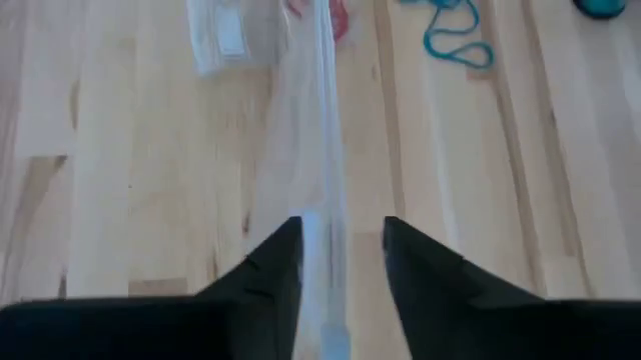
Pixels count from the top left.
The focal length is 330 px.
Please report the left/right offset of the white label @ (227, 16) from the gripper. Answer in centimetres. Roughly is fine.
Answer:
left 10
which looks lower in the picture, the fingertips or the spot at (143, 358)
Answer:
the spot at (143, 358)
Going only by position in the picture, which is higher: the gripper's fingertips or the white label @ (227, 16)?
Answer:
the white label @ (227, 16)
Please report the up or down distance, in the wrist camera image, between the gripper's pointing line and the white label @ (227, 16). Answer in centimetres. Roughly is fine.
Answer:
up 9
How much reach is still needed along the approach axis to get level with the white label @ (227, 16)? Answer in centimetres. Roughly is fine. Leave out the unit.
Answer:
23
